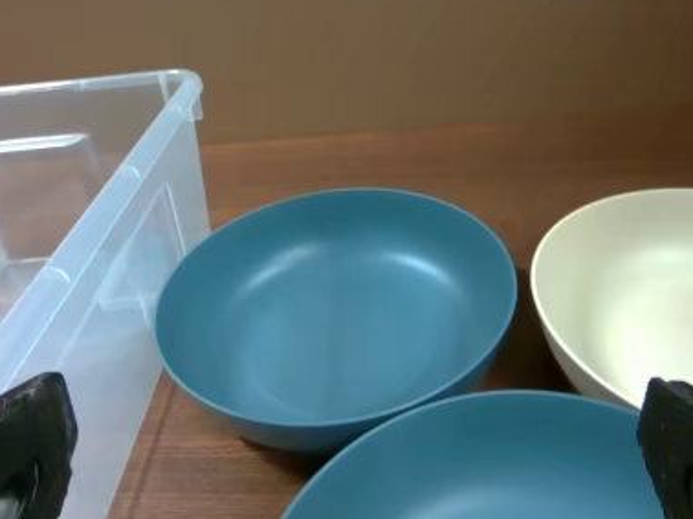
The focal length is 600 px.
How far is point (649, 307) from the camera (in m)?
0.353
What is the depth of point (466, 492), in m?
0.254
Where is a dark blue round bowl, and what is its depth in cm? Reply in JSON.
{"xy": [338, 301], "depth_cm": 38.5}
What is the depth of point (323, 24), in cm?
57.1
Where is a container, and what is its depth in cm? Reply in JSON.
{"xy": [0, 222], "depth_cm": 45.4}
